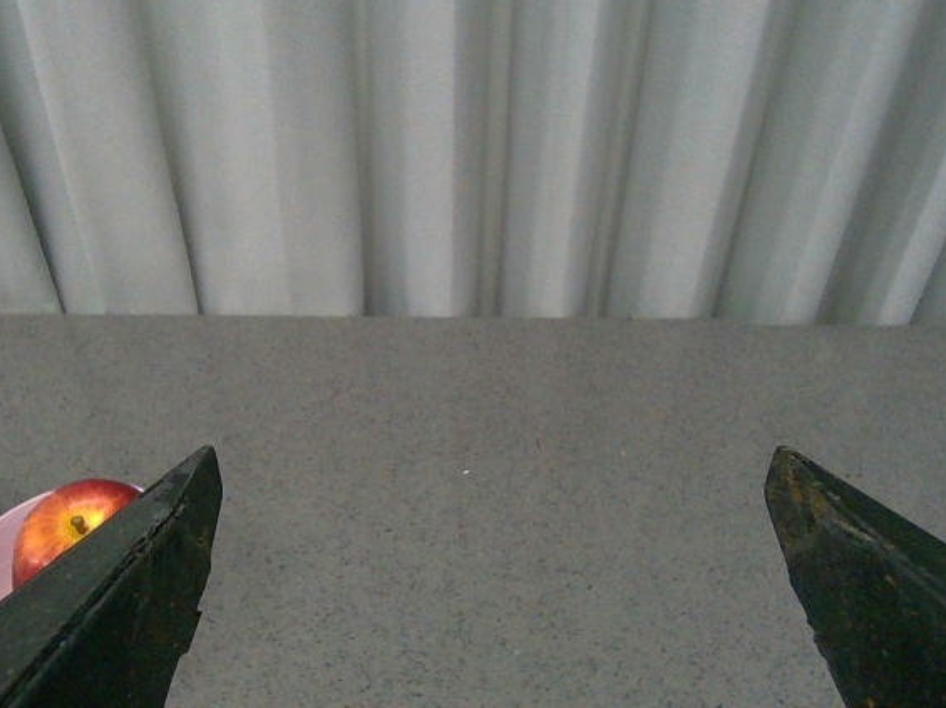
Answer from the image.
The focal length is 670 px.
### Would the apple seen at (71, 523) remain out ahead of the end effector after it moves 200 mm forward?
no

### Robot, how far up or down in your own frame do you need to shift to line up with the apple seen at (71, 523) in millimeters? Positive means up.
-187

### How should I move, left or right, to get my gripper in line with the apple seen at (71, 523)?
left

